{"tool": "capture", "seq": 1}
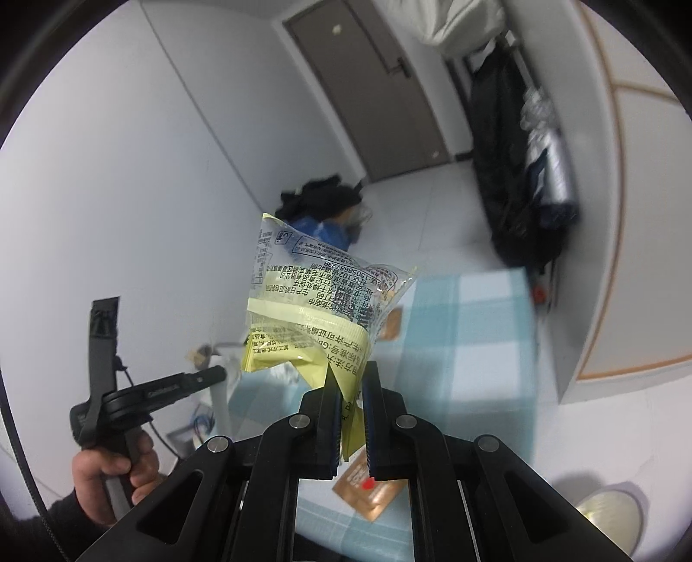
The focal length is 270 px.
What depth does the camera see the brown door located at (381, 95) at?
71.0 in

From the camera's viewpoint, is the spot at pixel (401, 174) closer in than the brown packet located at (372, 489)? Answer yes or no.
No

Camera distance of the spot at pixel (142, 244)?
30.9 in

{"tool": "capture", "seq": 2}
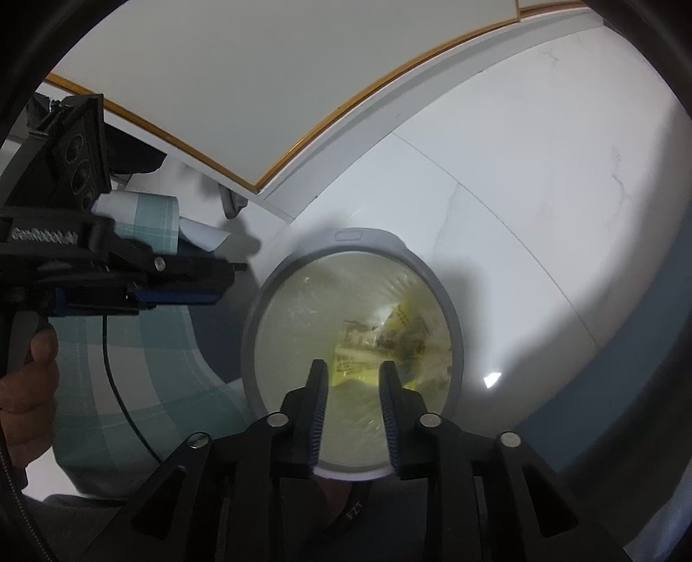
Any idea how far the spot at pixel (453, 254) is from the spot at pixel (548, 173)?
9.8 in

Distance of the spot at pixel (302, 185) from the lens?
18.9 in

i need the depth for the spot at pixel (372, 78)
13.4 in

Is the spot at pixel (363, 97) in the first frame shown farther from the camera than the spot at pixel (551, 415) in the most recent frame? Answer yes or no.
Yes

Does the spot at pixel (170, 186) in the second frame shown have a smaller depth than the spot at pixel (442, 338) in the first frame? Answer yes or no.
No

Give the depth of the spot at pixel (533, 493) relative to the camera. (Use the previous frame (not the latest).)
1.6 in

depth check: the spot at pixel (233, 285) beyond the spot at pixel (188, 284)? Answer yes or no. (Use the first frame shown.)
Yes

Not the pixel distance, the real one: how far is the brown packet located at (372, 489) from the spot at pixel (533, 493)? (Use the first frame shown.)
8.8 in

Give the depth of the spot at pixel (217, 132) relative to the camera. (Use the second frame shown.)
11.7 in

